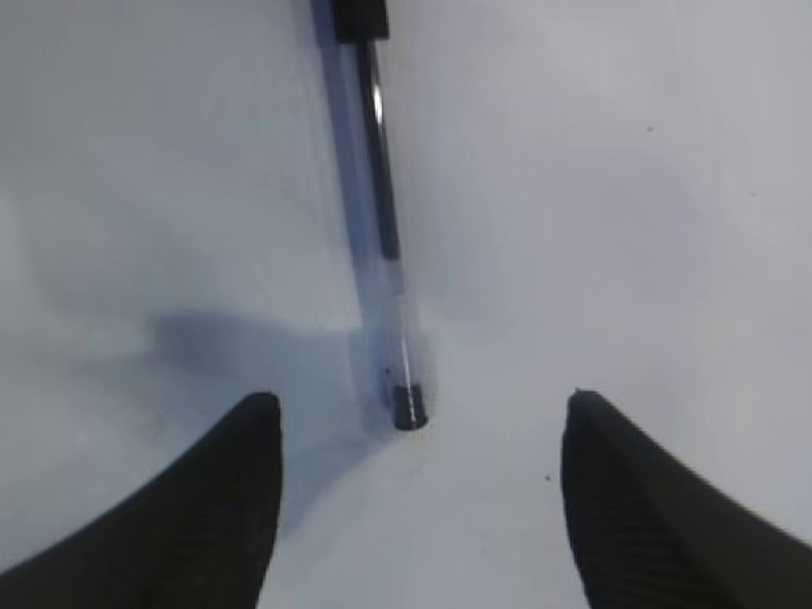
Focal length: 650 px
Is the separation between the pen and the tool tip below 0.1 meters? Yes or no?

Yes

